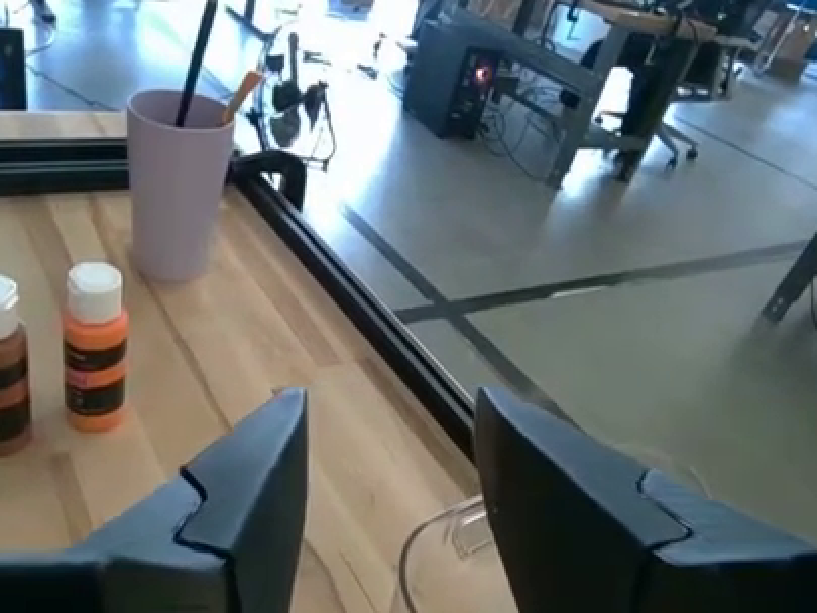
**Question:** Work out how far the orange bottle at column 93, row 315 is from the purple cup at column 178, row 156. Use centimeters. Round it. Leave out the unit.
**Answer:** 16

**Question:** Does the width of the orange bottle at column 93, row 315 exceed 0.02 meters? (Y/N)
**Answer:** Y.

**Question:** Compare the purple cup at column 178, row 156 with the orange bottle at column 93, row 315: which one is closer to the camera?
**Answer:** orange bottle

